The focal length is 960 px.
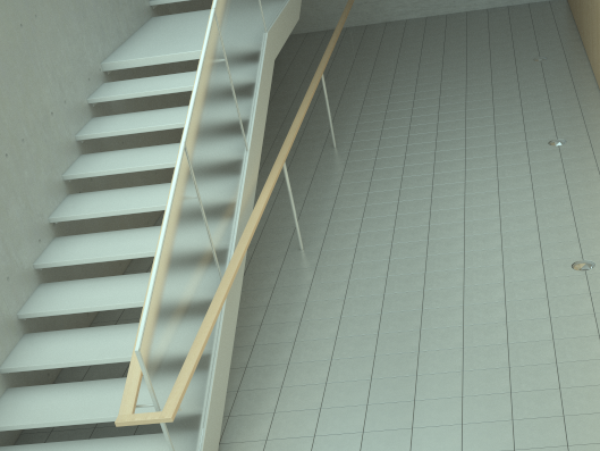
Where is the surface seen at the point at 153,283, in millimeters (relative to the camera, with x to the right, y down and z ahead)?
(-809, 332, 5577)

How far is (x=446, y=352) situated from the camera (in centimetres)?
685

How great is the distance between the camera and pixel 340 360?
23.1ft

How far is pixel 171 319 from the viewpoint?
228 inches

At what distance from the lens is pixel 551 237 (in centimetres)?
827

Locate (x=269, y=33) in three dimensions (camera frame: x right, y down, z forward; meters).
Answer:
(-0.24, -1.62, 9.31)

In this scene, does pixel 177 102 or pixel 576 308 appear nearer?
pixel 576 308

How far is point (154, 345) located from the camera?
545 centimetres

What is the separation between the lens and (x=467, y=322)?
23.6ft

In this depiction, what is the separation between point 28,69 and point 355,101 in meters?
5.56

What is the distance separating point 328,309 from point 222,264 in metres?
1.21

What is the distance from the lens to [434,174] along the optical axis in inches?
399

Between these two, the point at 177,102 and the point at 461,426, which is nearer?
the point at 461,426

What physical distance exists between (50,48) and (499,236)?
13.0 ft

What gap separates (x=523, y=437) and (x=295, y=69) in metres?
9.89

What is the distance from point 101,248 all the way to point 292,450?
243 centimetres

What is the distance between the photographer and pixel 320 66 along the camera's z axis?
11.2 m

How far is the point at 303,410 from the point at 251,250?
2.91 m

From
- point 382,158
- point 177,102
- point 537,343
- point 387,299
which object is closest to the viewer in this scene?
point 537,343

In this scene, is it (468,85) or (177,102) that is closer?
(177,102)

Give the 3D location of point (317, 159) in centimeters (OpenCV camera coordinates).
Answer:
(20, -69, 1120)

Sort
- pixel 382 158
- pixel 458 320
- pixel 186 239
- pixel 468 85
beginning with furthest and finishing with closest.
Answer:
pixel 468 85, pixel 382 158, pixel 458 320, pixel 186 239

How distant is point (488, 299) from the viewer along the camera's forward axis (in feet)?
24.5
